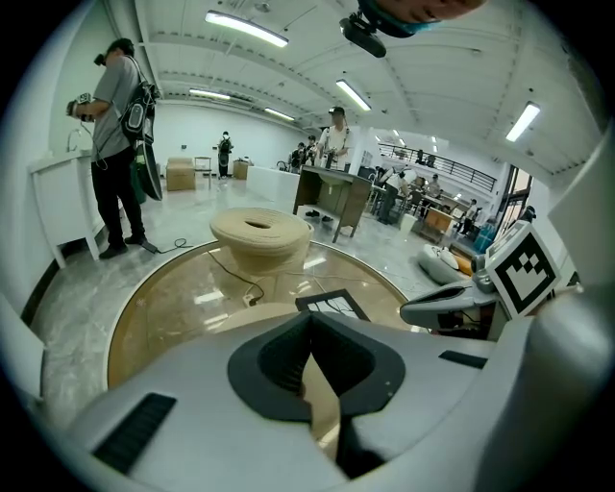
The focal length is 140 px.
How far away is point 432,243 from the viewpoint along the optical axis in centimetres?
299.0

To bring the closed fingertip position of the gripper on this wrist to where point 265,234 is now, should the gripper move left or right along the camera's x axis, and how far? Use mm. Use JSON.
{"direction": "left", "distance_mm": 87}

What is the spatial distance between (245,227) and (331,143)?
217.6 centimetres

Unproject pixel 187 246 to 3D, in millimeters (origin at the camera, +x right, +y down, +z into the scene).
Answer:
(-999, 28, 995)

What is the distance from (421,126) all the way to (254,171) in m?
4.55

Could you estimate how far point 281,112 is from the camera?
409.4cm

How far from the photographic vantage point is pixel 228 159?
13.481ft

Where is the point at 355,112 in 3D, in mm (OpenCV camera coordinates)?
(1434, -4061, 3494)

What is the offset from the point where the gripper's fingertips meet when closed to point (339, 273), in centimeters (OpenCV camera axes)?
(9.1, 4.5, 34.7)

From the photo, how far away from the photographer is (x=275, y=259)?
0.28 meters

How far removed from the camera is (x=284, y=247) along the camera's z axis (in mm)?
251

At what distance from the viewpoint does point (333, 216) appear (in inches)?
72.57

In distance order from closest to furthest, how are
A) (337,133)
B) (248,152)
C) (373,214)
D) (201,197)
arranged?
(337,133) < (201,197) < (373,214) < (248,152)

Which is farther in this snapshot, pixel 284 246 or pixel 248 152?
pixel 248 152

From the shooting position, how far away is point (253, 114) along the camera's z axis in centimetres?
414.8

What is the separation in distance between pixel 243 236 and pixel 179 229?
5.009 feet

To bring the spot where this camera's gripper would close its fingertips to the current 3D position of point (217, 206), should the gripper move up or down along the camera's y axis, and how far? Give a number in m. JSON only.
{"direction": "up", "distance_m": 0.614}

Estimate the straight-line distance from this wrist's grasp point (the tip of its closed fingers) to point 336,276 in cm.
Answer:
35.8

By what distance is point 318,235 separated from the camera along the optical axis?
5.719 ft

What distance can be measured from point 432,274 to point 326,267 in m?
1.67

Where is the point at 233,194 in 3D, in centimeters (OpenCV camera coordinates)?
(-154.5, -100.4, 271.7)

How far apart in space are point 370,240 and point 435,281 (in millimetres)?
1022

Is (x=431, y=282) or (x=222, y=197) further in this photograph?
(x=222, y=197)

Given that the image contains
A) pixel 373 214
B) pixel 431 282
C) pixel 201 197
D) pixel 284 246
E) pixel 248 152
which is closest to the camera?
pixel 284 246

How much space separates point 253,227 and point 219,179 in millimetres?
5352

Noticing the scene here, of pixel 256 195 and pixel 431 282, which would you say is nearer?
pixel 431 282

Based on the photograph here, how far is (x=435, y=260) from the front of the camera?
1.31 m
